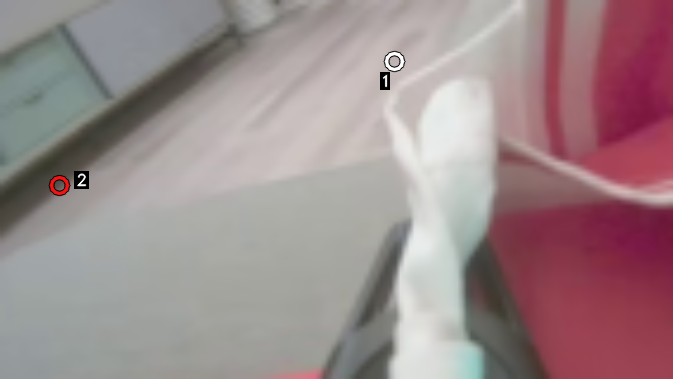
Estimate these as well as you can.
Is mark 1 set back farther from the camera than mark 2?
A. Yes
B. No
B.
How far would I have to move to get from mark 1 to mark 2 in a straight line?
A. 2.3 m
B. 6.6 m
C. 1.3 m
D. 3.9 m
C.
